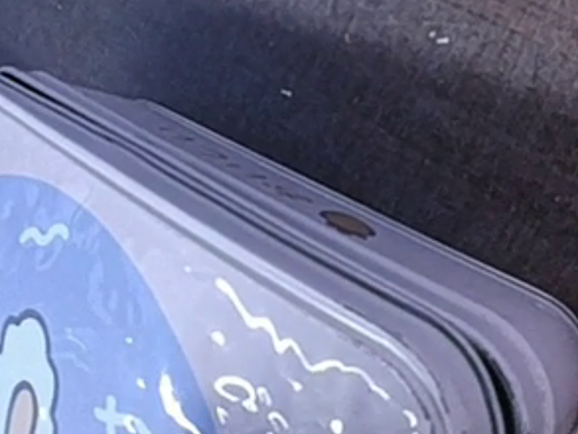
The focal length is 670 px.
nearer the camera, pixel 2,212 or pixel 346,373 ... Pixel 346,373
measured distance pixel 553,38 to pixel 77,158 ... 11.0 centimeters
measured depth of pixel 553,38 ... 14.5 centimeters
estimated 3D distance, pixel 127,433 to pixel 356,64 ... 11.1 centimeters
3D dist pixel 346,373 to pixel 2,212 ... 9.4 centimeters
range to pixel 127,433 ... 11.5 centimeters
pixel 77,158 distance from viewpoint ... 13.1 centimeters
